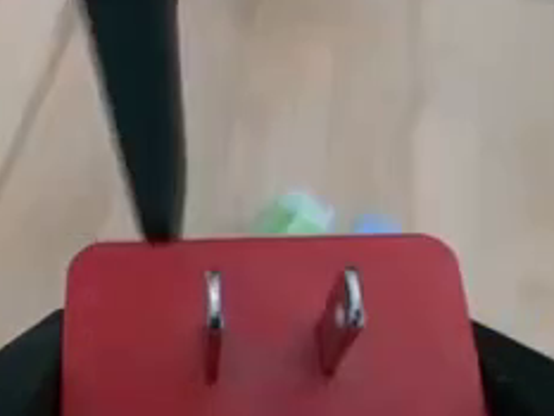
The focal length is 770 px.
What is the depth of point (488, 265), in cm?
33.3
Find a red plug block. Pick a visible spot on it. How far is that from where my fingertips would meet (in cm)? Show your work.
Where the fingertips would meet: at (253, 335), depth ≈ 10.9 cm
Red plug block: at (277, 398), depth ≈ 7.5 cm
Forward = object depth - fingertip depth = 7.5 - 10.9 = -3.4 cm
Right of the fingertips ≈ -0.1 cm
Down from the fingertips ≈ 0.0 cm
Straight-line distance = √(forward² + right² + down²) = √((-3.4)² + (-0.1)² + 0.0²) = 3.4 cm
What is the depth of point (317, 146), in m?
0.36
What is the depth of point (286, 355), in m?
0.08
